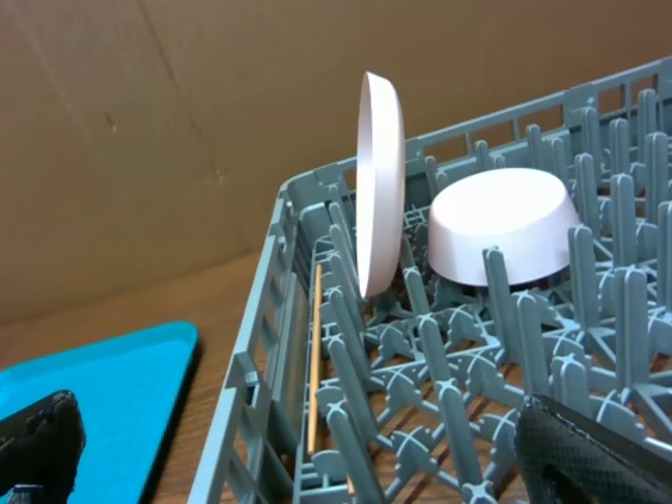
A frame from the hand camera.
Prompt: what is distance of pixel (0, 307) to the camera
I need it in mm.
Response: 681 millimeters.

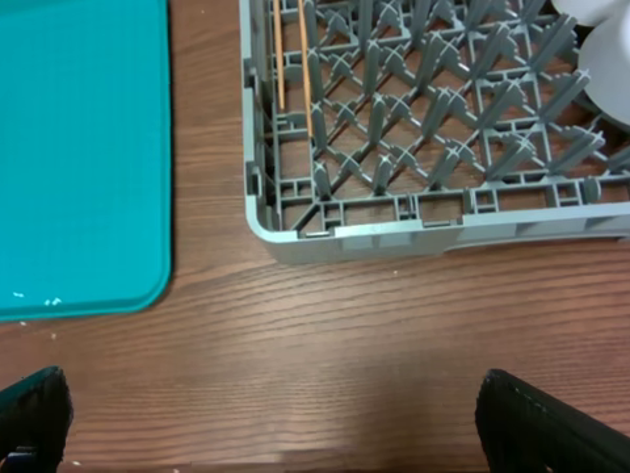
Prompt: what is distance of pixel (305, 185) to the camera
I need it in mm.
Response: 433 millimeters.

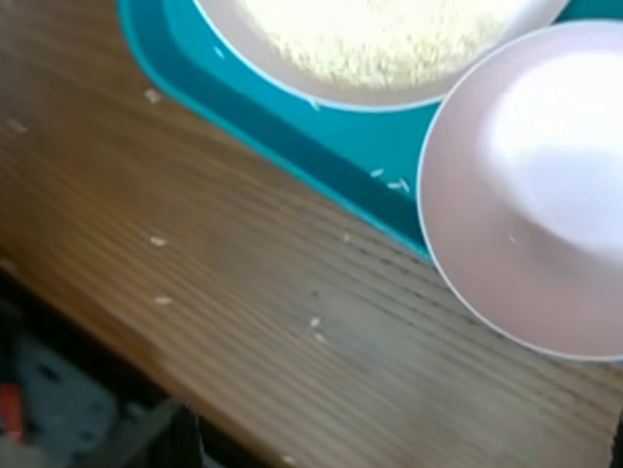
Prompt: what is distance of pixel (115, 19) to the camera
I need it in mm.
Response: 343 millimeters.

